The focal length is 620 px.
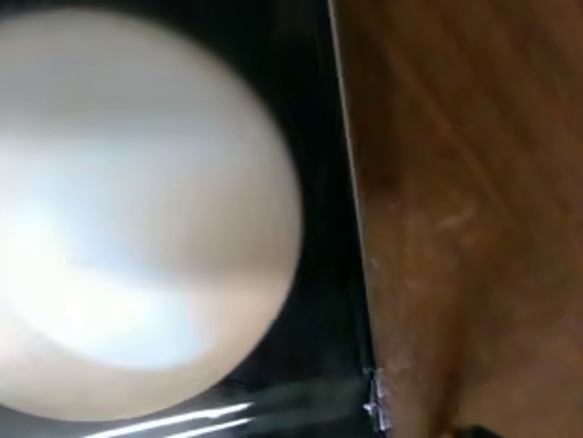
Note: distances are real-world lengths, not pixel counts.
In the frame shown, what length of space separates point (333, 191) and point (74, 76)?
0.036m

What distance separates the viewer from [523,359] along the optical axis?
100mm

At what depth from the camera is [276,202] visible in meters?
0.079

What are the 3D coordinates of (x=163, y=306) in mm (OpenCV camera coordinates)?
(-17, 11, 77)

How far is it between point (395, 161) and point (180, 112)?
31mm

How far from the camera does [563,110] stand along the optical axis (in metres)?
0.089

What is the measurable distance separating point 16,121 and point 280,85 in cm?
3.2

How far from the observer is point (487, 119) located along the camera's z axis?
0.286ft

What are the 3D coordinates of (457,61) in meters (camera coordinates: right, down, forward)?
(0.021, -0.020, 0.084)

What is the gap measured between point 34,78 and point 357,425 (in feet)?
0.225

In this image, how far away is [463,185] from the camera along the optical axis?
8.9 cm

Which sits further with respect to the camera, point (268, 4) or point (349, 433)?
point (349, 433)

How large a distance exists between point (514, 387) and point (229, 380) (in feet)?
0.150

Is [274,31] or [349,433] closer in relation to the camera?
[274,31]

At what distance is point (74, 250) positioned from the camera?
0.072 metres

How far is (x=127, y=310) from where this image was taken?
0.076 meters

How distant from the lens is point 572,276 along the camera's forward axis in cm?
9.7

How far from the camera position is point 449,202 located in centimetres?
9.0

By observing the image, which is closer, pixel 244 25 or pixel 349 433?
pixel 244 25

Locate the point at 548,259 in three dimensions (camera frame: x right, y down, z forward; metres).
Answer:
(0.036, 0.006, 0.096)

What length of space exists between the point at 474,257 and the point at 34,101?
0.209 feet
